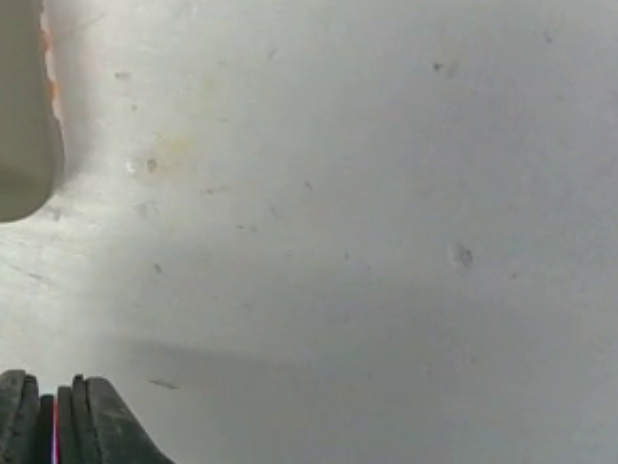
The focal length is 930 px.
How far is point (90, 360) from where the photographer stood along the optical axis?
173 mm

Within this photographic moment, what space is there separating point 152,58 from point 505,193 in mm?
63

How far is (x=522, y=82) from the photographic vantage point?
16.3 centimetres

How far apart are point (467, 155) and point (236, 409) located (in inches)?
2.41

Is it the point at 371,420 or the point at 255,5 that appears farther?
the point at 371,420

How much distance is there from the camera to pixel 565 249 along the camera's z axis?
0.171 metres

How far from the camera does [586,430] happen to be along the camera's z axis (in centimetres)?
18.0

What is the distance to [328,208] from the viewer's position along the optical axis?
0.167 metres

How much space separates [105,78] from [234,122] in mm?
23

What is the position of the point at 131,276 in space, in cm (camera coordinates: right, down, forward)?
(-3.3, 0.8, 16.9)

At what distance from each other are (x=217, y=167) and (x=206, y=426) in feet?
0.165

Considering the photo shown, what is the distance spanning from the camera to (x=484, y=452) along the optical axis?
0.181 metres

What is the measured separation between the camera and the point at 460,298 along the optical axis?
0.566 ft

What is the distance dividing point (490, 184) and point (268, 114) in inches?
1.52

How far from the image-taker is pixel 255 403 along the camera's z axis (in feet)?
0.580

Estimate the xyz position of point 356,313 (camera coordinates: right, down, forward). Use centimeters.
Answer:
(0.8, 1.5, 17.3)

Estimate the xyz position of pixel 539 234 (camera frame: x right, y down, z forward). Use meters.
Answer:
(0.037, 0.001, 0.170)

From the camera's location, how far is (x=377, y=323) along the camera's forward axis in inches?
6.82
